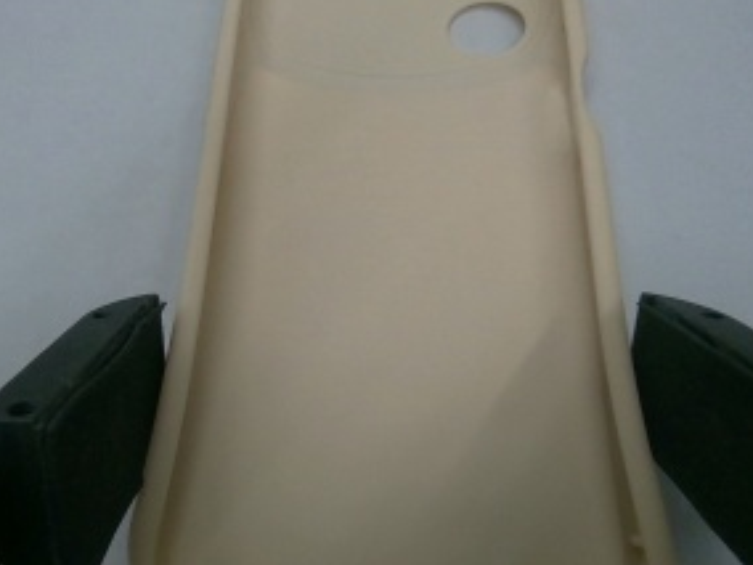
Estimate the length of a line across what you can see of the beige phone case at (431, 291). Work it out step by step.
Real size ≈ 7.2 cm
Edges: (184, 291), (619, 291)
Size in pixels = 619 − 184 = 435 px
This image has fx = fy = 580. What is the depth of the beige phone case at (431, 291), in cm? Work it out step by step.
Distance from the camera = focal length × real size / size in pixels = 580 × 7.2 / 435 = 9.6 cm
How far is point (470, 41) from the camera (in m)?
0.128
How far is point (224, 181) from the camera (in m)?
0.115
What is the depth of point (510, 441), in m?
0.089
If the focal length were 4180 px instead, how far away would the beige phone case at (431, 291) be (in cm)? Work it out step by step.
Distance from the camera = focal length × real size / size in pixels = 4180 × 7.2 / 435 = 69.2 cm
